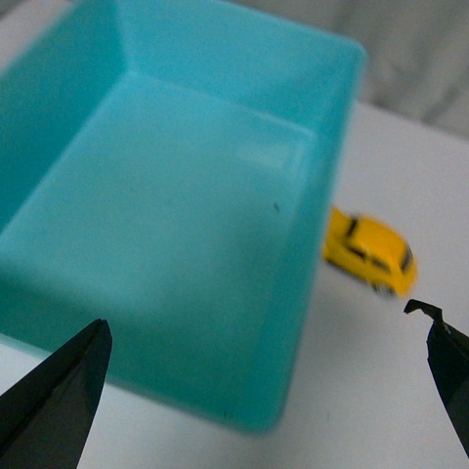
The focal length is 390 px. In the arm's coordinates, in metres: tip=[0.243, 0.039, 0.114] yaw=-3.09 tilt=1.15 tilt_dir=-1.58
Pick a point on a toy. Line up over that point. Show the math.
Toy: at (369, 252)
Where the gripper would land: (191, 440)
Error right in the picture ≈ 0.130 m
Error up in the picture ≈ 0.132 m
Picture right, in the arm's axes = (cos(yaw), sin(yaw)) = (cos(-3.09), sin(-3.09)) = (-0.999, -0.052)
Picture up, in the arm's axes = (-sin(yaw), cos(yaw)) = (0.052, -0.999)
Move = error right × picture right + error up × picture up = 0.130 × (-0.999, -0.052) + 0.132 × (0.052, -0.999) = (-0.123, -0.139) m
Target = tip + move = (0.243, 0.039) + (-0.123, -0.139) = (0.120, -0.100) m
Length of the move = √((-0.123)² + (-0.139)²) = 0.186 m
Lined up before the move (within 0.02 m)? 0.186 ≥ 0.02, so no
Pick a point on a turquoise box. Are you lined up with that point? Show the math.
Turquoise box: at (149, 195)
Where the gripper would land: (191, 440)
Error right in the picture ≈ -0.052 m
Error up in the picture ≈ 0.201 m
Picture right, in the arm's axes = (cos(yaw), sin(yaw)) = (cos(-3.09), sin(-3.09)) = (-0.999, -0.052)
Picture up, in the arm's axes = (-sin(yaw), cos(yaw)) = (0.052, -0.999)
Move = error right × picture right + error up × picture up = -0.052 × (-0.999, -0.052) + 0.201 × (0.052, -0.999) = (0.062, -0.198) m
Target = tip + move = (0.243, 0.039) + (0.062, -0.198) = (0.305, -0.159) m
Length of the move = √(0.062² + (-0.198)²) = 0.207 m
Lined up (within 0.02 m)? 0.207 ≥ 0.02, so no
